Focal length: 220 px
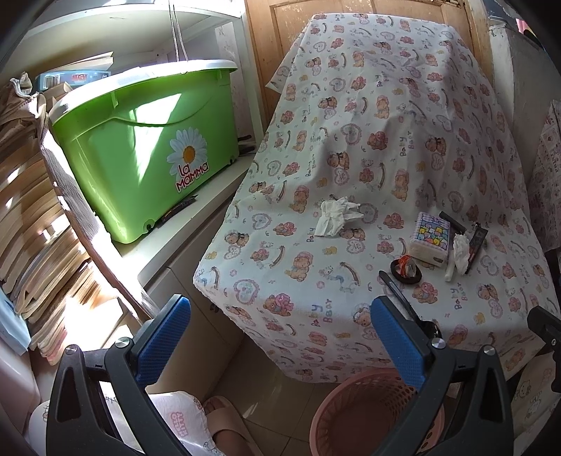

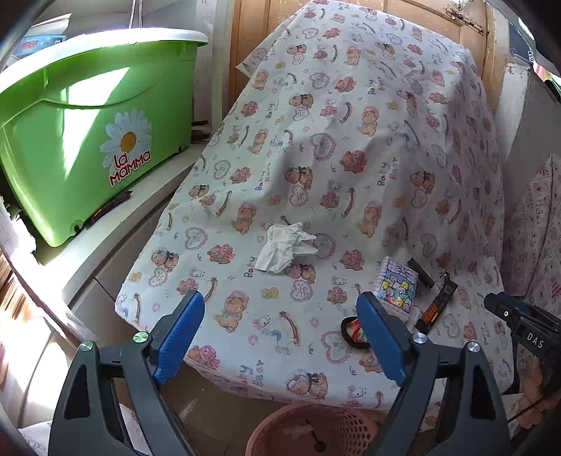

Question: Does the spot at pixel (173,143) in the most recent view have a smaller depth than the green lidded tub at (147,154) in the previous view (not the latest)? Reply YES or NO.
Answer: NO

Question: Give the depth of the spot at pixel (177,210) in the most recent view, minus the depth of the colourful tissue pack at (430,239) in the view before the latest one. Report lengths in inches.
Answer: 2.5

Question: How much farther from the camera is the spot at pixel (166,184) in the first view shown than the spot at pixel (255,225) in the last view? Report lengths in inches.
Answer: 2.4

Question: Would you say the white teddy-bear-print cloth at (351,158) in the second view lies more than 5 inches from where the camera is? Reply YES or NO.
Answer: YES

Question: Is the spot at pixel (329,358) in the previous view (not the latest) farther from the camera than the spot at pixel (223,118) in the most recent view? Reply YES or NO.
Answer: NO

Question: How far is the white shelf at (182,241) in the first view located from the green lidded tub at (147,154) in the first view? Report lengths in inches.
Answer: 6.4

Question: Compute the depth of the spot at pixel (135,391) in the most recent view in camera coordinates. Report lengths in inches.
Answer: 1.6

